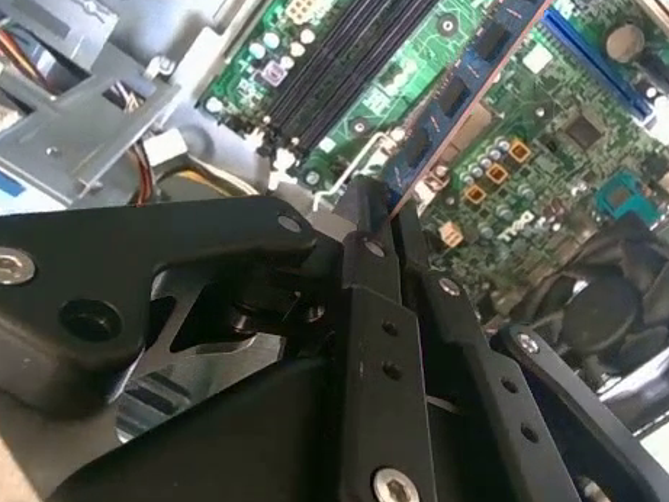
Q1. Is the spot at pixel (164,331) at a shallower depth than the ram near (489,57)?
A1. yes

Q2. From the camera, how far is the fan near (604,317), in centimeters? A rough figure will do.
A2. 28 cm

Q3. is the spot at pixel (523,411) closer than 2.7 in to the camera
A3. no

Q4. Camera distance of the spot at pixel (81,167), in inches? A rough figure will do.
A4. 9 in

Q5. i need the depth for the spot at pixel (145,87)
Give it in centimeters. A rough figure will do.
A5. 32 cm

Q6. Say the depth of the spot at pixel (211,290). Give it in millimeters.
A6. 106 mm

